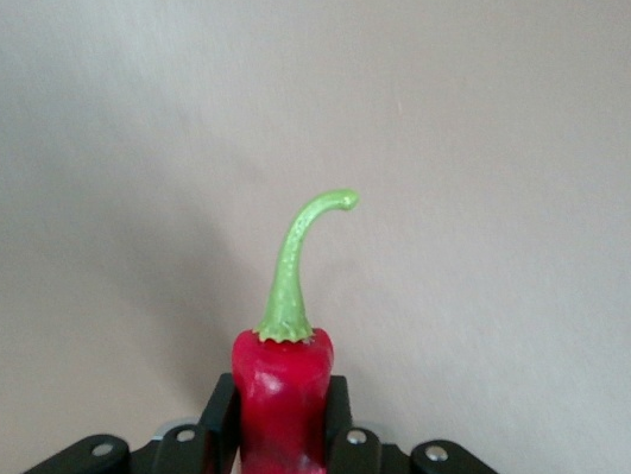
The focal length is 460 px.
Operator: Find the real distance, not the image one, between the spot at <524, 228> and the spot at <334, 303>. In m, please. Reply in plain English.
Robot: Straight-line distance, the spot at <524, 228> to the spot at <334, 303>: 0.106 m.
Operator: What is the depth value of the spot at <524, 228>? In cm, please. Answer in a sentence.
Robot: From the viewpoint of this photo, the spot at <524, 228> is 23.9 cm away.
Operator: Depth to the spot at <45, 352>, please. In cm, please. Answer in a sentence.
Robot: The spot at <45, 352> has a depth from the camera of 22.0 cm.
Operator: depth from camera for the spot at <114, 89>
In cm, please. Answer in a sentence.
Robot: From where the picture was taken, the spot at <114, 89> is about 22.3 cm away.
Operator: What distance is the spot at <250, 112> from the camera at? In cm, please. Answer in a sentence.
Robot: Relative to the camera, the spot at <250, 112> sits at a depth of 22.8 cm.
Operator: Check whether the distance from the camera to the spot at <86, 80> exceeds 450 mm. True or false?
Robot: False
